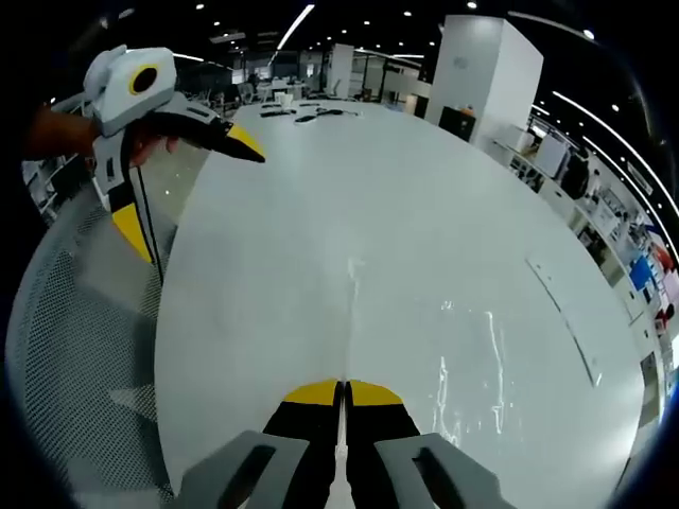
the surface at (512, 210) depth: 18 inches
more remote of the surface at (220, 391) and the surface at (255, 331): the surface at (255, 331)
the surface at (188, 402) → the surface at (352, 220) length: 12 inches
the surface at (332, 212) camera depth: 13 inches
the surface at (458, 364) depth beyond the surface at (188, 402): 2 inches
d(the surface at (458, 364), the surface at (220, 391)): 9 inches
